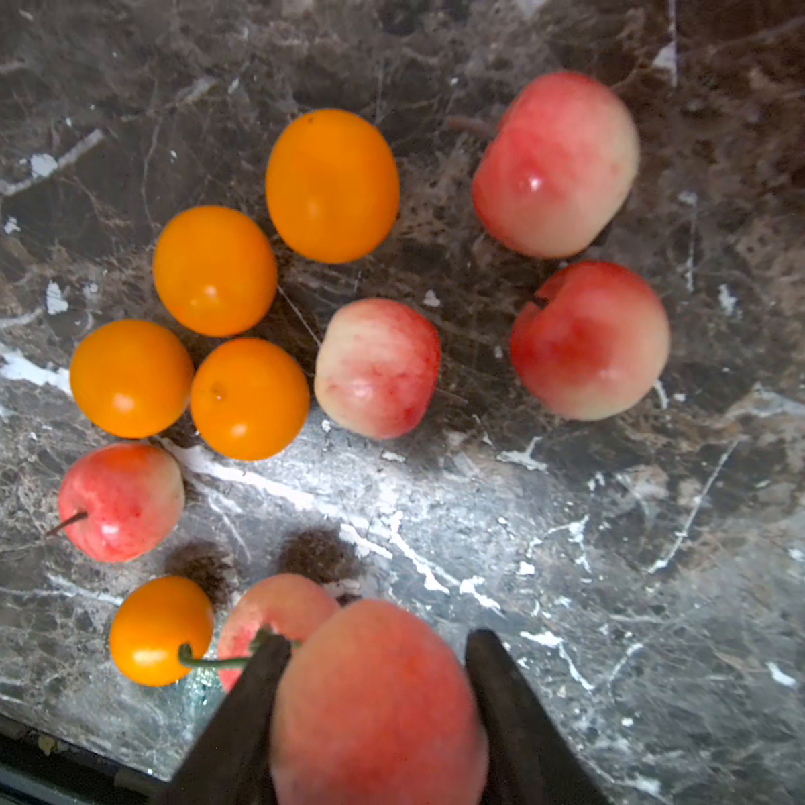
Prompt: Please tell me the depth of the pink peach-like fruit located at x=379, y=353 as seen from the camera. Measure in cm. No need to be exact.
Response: 11 cm from the camera.

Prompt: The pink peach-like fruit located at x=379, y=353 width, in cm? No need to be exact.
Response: About 3 cm across.

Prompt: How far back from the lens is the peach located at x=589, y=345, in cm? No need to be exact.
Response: About 10 cm from the camera.

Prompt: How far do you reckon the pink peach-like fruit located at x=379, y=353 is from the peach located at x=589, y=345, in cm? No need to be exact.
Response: Around 5 cm, point to point.

